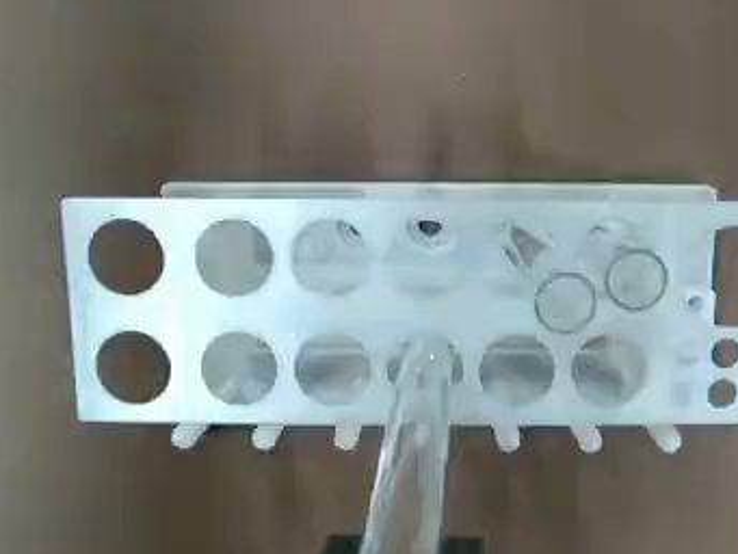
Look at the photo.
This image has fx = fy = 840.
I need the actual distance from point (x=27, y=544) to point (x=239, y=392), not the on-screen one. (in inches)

approx. 7.3 in

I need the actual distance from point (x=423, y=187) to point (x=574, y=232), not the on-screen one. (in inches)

approx. 4.2 in

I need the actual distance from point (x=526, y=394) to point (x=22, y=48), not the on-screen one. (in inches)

approx. 9.5 in

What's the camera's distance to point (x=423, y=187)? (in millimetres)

approx. 339 mm

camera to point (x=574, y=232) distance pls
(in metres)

approx. 0.243 m

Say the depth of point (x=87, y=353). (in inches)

approx. 10.4 in

